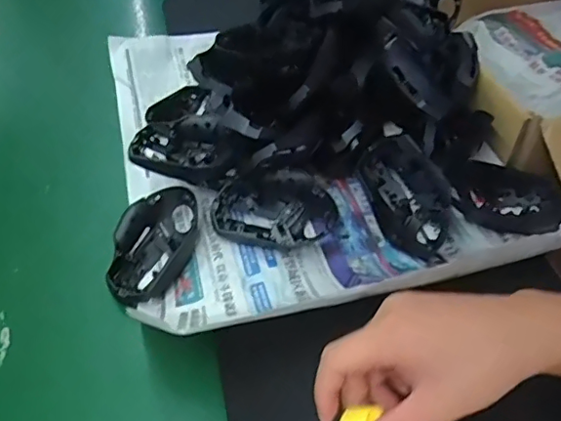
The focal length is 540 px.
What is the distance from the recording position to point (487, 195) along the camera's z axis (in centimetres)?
54.8

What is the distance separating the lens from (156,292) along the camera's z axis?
490 mm

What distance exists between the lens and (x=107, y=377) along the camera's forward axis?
0.455 metres

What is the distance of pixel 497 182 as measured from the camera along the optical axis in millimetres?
539

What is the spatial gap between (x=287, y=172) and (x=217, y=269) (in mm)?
110

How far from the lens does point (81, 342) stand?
0.475 meters

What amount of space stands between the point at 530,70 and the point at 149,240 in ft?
1.843

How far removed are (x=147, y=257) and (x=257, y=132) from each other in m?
0.166

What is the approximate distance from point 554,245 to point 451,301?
7.13 inches

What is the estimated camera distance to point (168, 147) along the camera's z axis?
0.553 meters

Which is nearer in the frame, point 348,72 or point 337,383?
point 337,383

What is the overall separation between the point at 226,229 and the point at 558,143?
0.696m

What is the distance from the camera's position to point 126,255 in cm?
50.4

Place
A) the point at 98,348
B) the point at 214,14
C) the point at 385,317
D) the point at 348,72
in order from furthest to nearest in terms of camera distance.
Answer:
the point at 214,14 > the point at 348,72 > the point at 98,348 > the point at 385,317

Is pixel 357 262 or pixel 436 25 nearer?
pixel 357 262

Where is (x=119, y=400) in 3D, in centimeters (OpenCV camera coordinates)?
(-13.2, 15.6, 44.5)

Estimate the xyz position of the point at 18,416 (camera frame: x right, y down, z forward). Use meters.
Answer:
(-0.210, 0.165, 0.433)

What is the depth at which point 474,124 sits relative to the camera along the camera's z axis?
0.572m

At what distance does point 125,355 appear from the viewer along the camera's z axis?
0.464 meters

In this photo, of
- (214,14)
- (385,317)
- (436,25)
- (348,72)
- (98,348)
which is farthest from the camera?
(214,14)

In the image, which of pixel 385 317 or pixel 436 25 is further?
pixel 436 25

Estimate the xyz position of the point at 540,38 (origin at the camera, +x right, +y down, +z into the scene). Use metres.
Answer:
(0.382, -0.252, 0.804)

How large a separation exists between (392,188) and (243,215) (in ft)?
0.483
